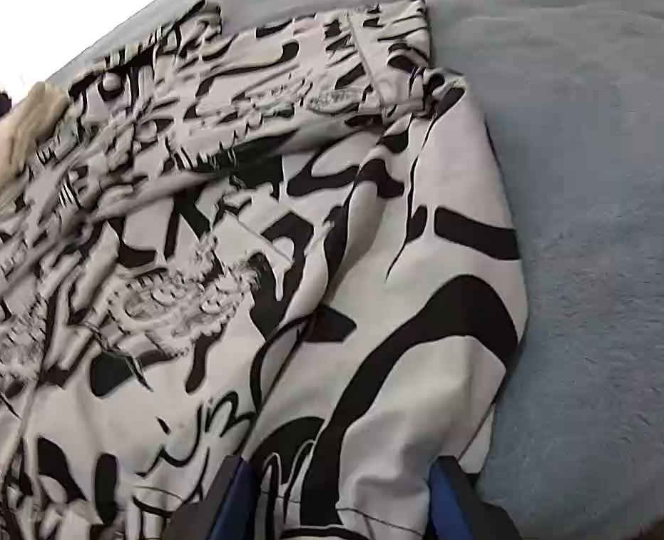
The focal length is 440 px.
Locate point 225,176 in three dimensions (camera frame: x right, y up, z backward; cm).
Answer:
(-7.1, 6.5, -28.5)

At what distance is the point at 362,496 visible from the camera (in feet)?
0.317

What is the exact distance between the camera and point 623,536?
3.42 inches

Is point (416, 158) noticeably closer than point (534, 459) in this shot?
No

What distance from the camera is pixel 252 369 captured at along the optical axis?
131mm

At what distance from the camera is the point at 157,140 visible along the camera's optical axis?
33.2cm

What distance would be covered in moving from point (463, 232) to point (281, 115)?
0.609 ft

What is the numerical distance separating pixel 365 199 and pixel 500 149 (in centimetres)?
7.9

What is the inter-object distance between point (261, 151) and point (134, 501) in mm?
215

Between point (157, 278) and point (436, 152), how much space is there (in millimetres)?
177

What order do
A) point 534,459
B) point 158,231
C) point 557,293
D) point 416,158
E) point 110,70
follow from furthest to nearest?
point 110,70, point 158,231, point 416,158, point 557,293, point 534,459

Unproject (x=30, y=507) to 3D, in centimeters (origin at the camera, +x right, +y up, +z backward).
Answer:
(-13.3, -9.5, -13.3)

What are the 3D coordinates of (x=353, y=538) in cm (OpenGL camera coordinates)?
(0.5, -6.5, -9.2)

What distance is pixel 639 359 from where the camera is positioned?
0.382 feet

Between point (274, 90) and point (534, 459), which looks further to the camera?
point (274, 90)

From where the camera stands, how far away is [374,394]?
0.375ft

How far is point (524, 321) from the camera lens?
0.423 feet

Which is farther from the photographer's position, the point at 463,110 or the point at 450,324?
the point at 463,110

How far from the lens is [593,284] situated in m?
0.136

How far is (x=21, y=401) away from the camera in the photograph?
19.3 centimetres

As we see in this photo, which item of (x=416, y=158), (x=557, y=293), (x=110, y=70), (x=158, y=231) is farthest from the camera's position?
(x=110, y=70)

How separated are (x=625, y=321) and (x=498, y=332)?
0.052m

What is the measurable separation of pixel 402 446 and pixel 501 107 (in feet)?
0.651
